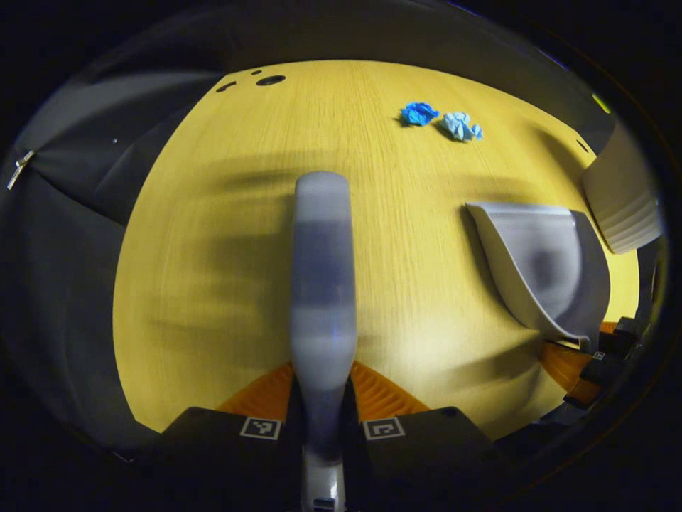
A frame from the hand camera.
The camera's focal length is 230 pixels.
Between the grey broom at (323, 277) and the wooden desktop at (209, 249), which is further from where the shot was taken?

That's the wooden desktop.

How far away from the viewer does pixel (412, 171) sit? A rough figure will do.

Somewhere near 20 cm.

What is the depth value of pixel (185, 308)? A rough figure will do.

Depth: 16 cm.

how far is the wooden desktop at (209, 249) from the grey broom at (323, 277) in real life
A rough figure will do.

They're about 12 cm apart.

